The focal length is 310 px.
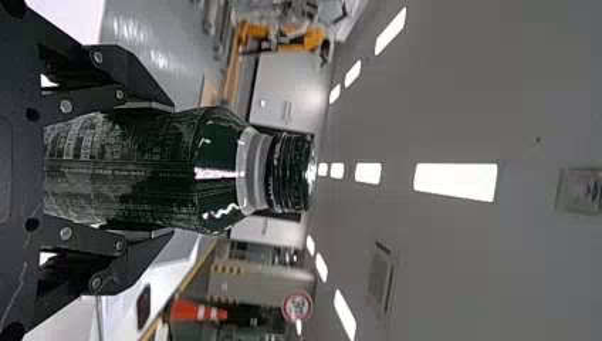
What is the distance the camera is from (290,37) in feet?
15.894

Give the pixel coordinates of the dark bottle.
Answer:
(142,169)
